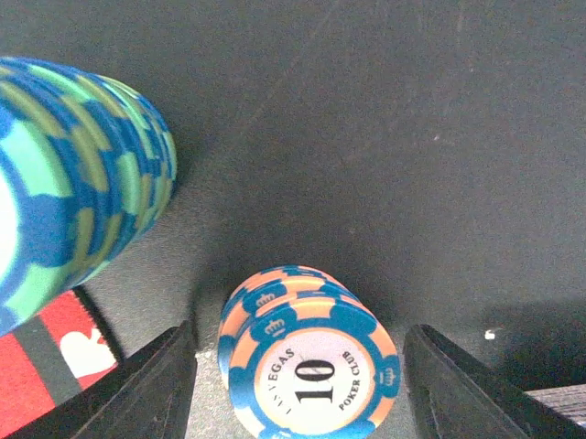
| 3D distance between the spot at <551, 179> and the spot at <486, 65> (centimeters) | 3.5 |
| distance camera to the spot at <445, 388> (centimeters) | 6.8 |
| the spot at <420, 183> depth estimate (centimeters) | 9.3 |
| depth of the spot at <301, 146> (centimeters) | 9.0 |
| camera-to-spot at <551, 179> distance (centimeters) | 9.4 |
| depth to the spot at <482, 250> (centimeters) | 9.7 |
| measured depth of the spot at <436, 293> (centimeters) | 10.0 |
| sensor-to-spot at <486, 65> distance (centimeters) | 8.7 |
